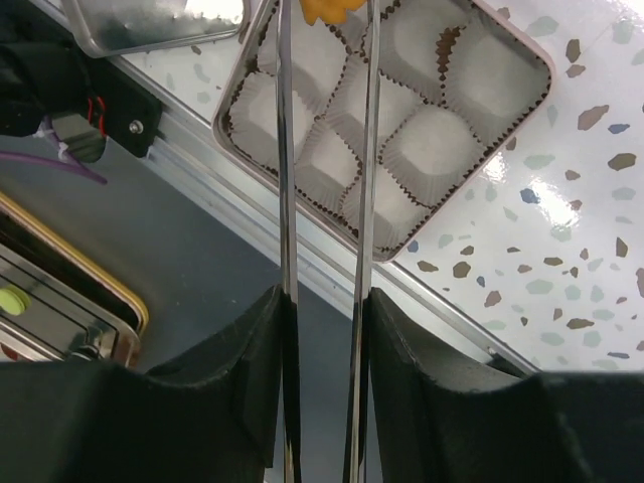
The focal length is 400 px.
1. Pixel x=313, y=200 from pixel x=561, y=176, distance?
[A] 8 in [B] 11 in
A
2. Give me the range from the camera to pixel x=517, y=227.
[A] 24 in [B] 13 in
B
3. I'd like to know the distance between pixel x=441, y=118 and pixel x=208, y=78.
[A] 25 in [B] 12 in [C] 17 in [D] 8 in
D
4. Distance of pixel x=441, y=118 from the lens?
[A] 22 in [B] 11 in
B
5. What is the distance between the camera and pixel x=300, y=74?
[A] 24 in [B] 6 in [C] 3 in [D] 12 in
D
6. What's the additional depth of pixel x=182, y=260 compared with pixel x=208, y=78?
[A] 2 in [B] 3 in [C] 5 in [D] 7 in
C
7. Estimate the distance from the camera to pixel x=561, y=176.
[A] 12 in [B] 22 in
A
